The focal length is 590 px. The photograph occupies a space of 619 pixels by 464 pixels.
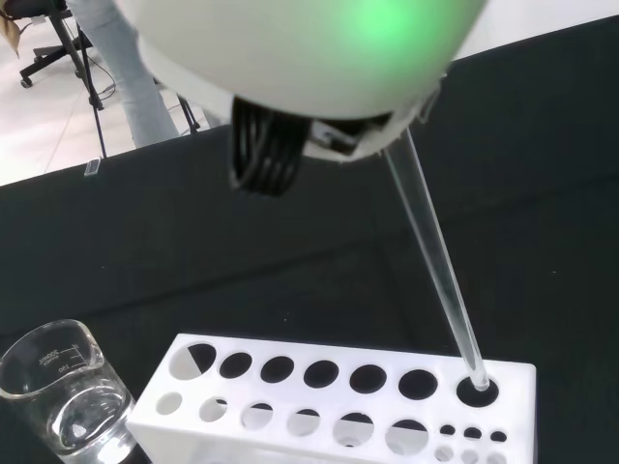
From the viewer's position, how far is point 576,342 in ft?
1.415

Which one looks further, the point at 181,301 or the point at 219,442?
the point at 181,301

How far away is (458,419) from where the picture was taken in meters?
0.311

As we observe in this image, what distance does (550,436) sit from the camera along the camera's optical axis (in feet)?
1.249

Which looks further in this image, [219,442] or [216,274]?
[216,274]

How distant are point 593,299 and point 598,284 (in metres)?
0.017

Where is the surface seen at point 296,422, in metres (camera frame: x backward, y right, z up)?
(-0.339, -0.009, -0.109)

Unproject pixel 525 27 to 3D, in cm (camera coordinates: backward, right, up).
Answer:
(-118.4, 42.3, 40.9)

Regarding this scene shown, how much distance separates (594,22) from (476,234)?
46.9cm

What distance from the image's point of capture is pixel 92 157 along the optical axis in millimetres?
2668

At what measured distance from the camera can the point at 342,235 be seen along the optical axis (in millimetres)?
589

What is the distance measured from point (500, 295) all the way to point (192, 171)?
435 mm

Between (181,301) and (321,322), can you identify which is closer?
(321,322)

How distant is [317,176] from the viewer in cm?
68.5

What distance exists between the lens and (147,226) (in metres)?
0.685

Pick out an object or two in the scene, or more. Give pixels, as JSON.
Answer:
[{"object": "glass rod", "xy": [435, 260]}]

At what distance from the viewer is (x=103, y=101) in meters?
3.177

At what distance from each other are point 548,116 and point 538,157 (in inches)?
3.29
